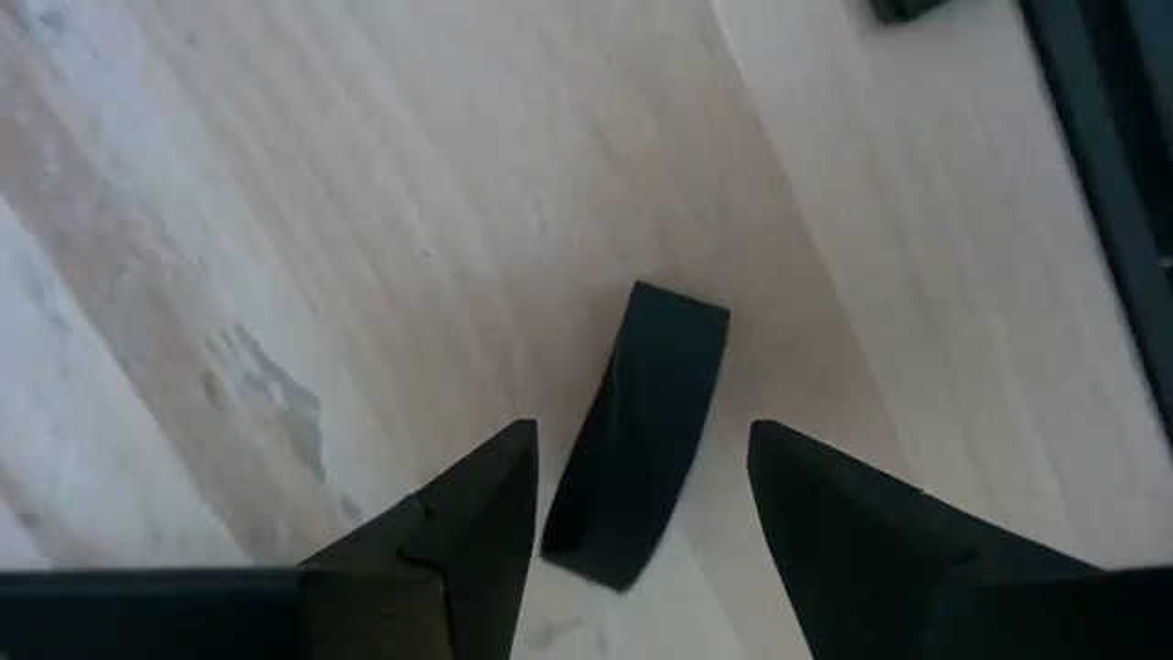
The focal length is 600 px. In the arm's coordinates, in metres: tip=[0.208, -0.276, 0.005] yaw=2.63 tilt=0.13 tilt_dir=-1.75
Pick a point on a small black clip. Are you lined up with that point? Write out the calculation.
Small black clip: pixel (640, 435)
Spot straight below the gripper: (646, 439)
Error right in the image ≈ -0.001 m
Error up in the image ≈ 0.002 m
Image right, in the arm's axes = (cos(yaw), sin(yaw)) = (cos(2.63), sin(2.63)) = (-0.872, 0.490)
Image up, in the arm's axes = (-sin(yaw), cos(yaw)) = (-0.490, -0.872)
Move = error right × image right + error up × image up = -0.001 × (-0.872, 0.490) + 0.002 × (-0.490, -0.872) = (0.000, -0.002) m
Target = tip + move = (0.208, -0.276) + (0.000, -0.002) = (0.208, -0.278) m
Length of the move = √(0.000² + (-0.002)²) = 0.002 m
Lined up (within 0.02 m)? 0.002 < 0.02, so yes
